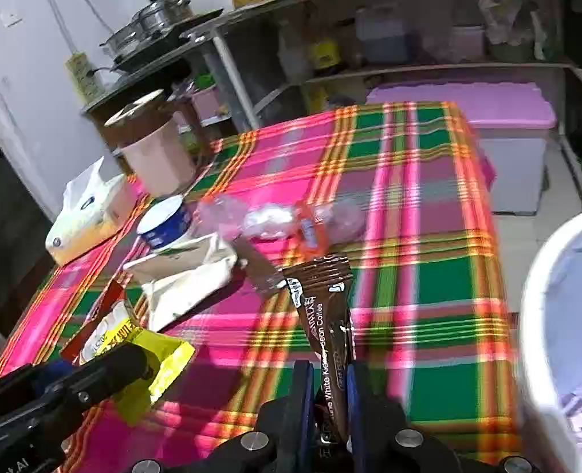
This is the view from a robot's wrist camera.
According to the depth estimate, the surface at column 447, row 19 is 97.3 centimetres from the camera.
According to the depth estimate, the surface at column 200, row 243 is 26.1 centimetres from the camera.
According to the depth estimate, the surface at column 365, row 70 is 108.6 centimetres from the camera.
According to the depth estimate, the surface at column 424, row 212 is 25.8 centimetres from the camera.
